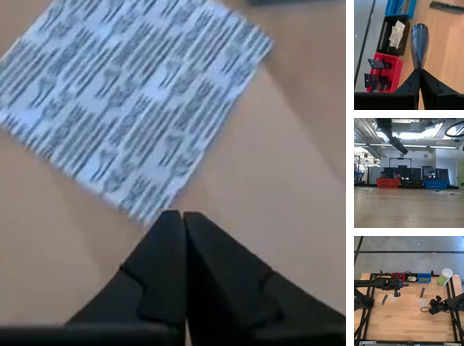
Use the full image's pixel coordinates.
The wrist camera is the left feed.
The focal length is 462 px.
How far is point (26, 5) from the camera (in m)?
0.179
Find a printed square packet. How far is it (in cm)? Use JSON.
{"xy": [121, 94], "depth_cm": 17.2}
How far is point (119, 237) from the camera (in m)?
0.156
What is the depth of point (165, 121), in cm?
17.0
